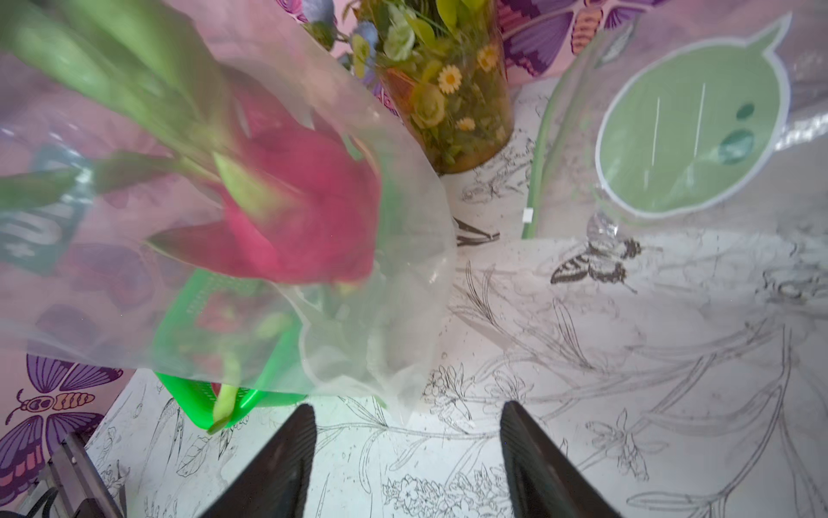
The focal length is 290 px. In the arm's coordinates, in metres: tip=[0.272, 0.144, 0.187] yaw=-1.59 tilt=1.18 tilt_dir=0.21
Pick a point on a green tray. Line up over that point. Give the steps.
Green tray: pixel (194, 394)
Going straight down, the gripper lands at: (521, 465)
Offset right in the picture ≈ -0.300 m
Offset up in the picture ≈ 0.056 m
Picture right, in the arm's axes = (cos(yaw), sin(yaw)) = (cos(-1.59), sin(-1.59)) = (-0.019, -1.000)
Picture up, in the arm's axes = (-sin(yaw), cos(yaw)) = (1.000, -0.019)
Move = offset right * picture right + offset up * picture up = -0.300 * (-0.019, -1.000) + 0.056 * (1.000, -0.019) = (0.062, 0.299) m
New position = tip + move = (0.272, 0.144) + (0.062, 0.299) = (0.334, 0.443) m
Length of the move = sqrt(0.062^2 + 0.299^2) = 0.305 m
Lined up before moving (within 0.02 m)? 0.305 >= 0.02, so no
